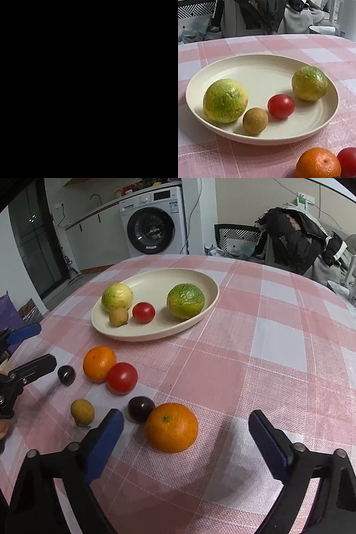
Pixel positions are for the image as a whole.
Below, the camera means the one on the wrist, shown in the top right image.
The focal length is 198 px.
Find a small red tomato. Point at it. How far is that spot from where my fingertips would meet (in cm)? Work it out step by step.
Where the fingertips would meet: pixel (241, 170), depth ≈ 13.1 cm
Small red tomato: pixel (281, 106), depth ≈ 21.5 cm
Forward = object depth - fingertip depth = 21.5 - 13.1 = 8.4 cm
Right of the fingertips ≈ 4.3 cm
Down from the fingertips ≈ -4.8 cm
Total distance = √(forward² + right² + down²) = √(8.4² + 4.3² + (-4.8)²) = 10.6 cm
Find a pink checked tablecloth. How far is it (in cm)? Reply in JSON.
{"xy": [196, 162], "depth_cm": 19.0}
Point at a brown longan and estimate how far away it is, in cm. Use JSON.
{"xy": [255, 121], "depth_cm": 19.7}
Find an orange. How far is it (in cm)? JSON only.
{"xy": [317, 169], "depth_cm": 14.5}
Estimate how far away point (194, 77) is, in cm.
26.3
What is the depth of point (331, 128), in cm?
22.2
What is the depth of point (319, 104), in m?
0.249
